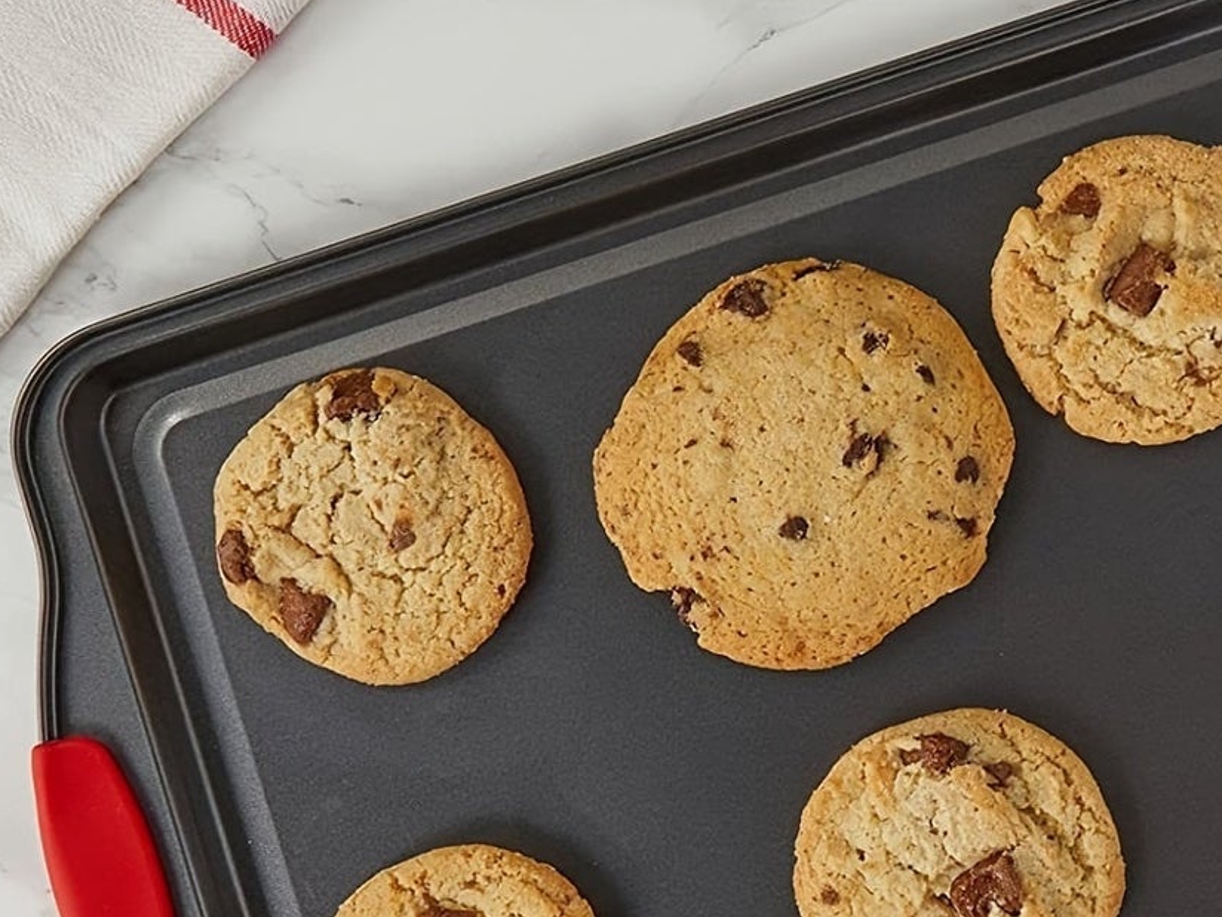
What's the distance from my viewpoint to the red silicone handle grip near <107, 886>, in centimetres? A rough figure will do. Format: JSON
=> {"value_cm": 58}
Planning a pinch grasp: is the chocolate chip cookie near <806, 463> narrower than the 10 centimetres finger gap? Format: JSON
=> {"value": true}
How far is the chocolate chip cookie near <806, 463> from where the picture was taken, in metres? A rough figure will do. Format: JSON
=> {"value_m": 0.58}
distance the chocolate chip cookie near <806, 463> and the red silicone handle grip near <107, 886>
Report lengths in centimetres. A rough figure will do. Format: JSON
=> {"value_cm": 18}
